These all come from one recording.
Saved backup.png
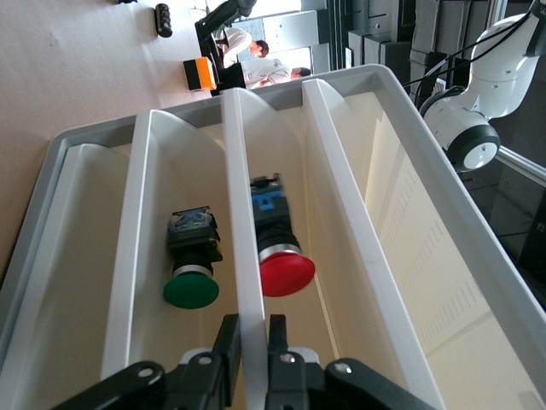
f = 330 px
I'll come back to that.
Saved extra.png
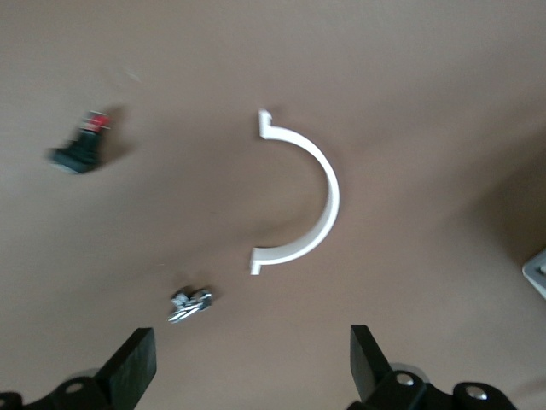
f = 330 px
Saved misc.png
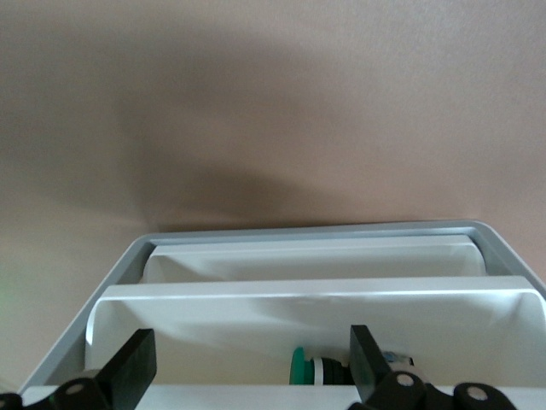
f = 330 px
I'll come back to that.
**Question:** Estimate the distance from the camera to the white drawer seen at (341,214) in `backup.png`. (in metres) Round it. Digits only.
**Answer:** 0.20

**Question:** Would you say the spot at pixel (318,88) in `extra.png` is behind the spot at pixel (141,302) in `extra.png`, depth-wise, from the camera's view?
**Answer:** No

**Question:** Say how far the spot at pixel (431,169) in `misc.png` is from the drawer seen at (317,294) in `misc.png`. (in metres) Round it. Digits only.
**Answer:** 0.13

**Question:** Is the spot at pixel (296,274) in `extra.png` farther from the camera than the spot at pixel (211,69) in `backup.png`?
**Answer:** No

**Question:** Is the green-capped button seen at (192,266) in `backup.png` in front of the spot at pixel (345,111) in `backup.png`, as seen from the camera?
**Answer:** Yes

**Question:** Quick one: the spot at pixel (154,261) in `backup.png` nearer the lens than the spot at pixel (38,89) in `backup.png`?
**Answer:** Yes

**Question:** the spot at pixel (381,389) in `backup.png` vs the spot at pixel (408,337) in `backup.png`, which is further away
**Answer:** spot at pixel (408,337) in `backup.png`

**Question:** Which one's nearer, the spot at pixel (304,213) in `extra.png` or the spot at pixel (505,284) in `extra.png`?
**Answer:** spot at pixel (304,213) in `extra.png`

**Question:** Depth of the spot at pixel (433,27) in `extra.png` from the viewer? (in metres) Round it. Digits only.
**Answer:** 0.32

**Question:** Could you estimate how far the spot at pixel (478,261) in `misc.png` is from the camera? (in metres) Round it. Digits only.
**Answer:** 0.23

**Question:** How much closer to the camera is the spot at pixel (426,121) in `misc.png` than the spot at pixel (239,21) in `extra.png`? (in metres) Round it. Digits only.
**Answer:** 0.09

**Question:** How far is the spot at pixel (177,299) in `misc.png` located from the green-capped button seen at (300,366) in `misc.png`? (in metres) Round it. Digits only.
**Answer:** 0.09

